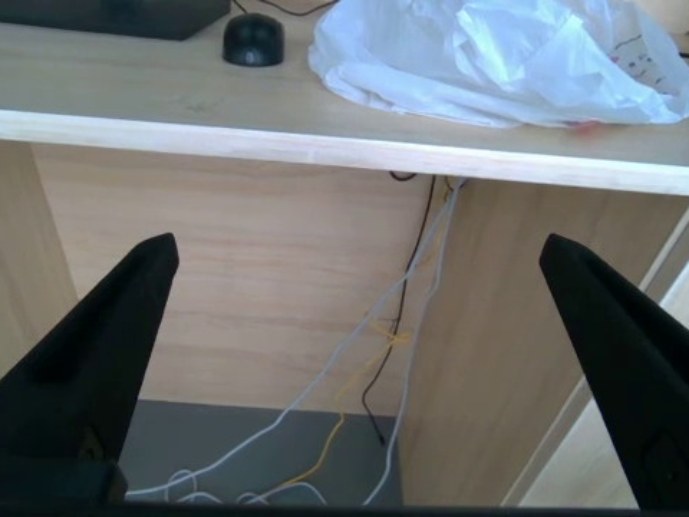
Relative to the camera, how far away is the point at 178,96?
0.305 m

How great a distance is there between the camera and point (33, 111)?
0.872 feet

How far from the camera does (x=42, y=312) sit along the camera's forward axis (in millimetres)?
831

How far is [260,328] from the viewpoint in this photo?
992 mm

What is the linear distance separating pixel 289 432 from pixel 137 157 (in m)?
0.700

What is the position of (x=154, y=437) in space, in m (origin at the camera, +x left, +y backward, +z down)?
(0.447, -1.063, 0.419)

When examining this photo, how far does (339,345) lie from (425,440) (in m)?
0.264

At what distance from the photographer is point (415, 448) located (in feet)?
3.096

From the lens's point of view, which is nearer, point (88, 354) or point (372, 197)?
point (88, 354)

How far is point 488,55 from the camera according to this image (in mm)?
251

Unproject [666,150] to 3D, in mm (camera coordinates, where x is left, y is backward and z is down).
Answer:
(-204, -306, -69)

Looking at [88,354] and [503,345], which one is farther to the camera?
[503,345]

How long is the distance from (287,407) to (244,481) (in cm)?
19.5

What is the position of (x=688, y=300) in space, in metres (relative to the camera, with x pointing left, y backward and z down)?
(-0.255, -0.356, 0.032)

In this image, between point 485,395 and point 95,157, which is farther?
point 95,157

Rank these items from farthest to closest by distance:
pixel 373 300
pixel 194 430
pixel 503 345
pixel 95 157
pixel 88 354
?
1. pixel 194 430
2. pixel 373 300
3. pixel 95 157
4. pixel 503 345
5. pixel 88 354

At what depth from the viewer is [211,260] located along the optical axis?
2.923 feet

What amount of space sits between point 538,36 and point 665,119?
0.082 metres

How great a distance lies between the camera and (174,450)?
104.5 centimetres

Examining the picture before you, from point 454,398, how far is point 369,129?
573mm

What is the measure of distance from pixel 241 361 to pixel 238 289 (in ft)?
0.691

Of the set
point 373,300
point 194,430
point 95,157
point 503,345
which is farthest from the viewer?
point 194,430

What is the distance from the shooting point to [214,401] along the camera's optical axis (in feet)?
3.738
